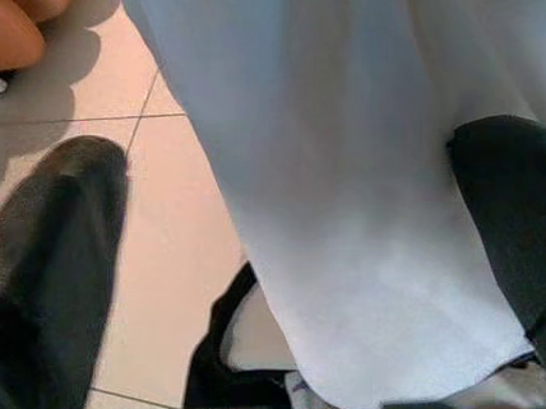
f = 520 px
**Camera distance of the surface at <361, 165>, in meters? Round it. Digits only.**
0.10

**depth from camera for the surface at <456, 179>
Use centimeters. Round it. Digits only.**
10

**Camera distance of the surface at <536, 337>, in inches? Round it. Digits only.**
3

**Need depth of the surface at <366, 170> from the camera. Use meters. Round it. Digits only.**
0.10

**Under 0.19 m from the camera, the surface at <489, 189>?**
Yes

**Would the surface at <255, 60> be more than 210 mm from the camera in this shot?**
No

